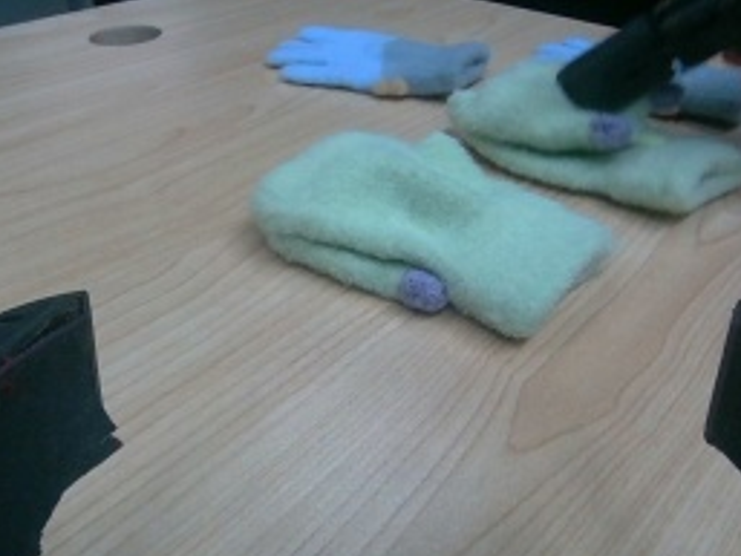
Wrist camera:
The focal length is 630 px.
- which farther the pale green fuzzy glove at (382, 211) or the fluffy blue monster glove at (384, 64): the fluffy blue monster glove
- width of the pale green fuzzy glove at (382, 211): 0.107 meters
